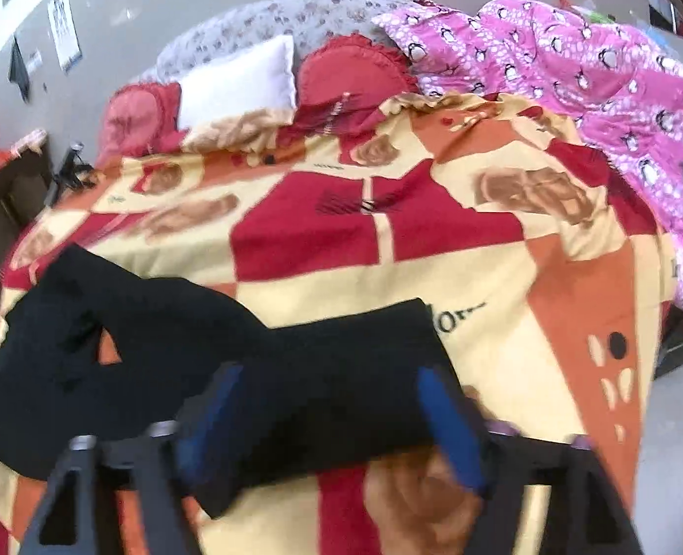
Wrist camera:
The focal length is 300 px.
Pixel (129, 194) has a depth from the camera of 59 cm.
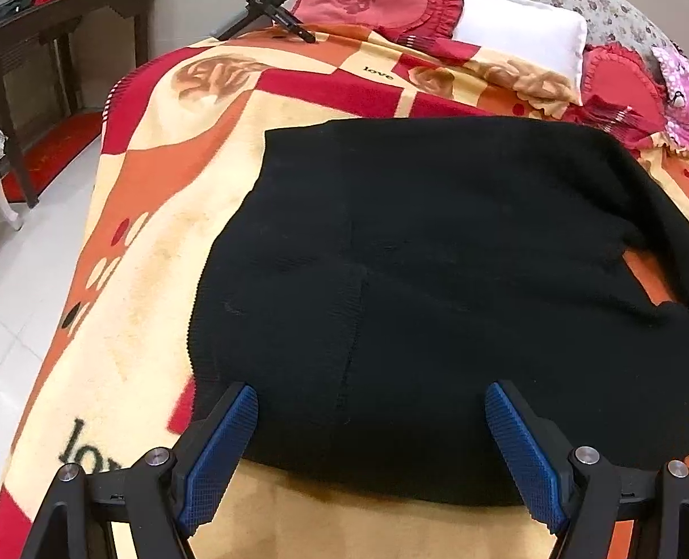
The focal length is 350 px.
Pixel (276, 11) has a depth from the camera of 61 cm.
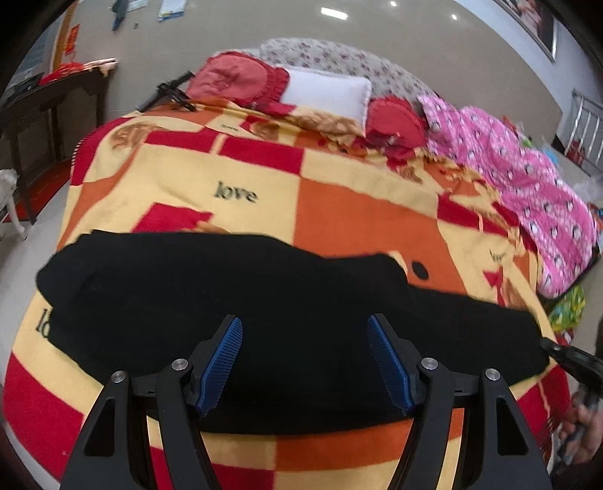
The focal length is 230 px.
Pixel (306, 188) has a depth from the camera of 34 cm.
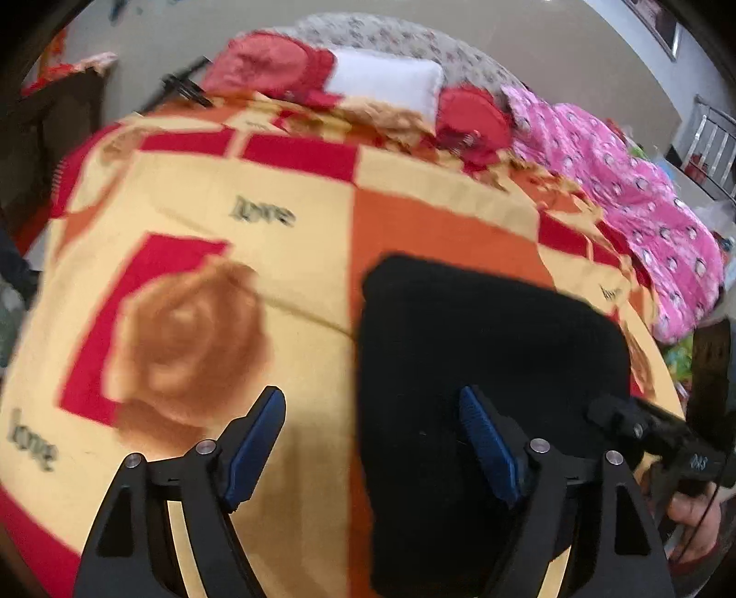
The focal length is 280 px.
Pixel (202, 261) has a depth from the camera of 20 cm.
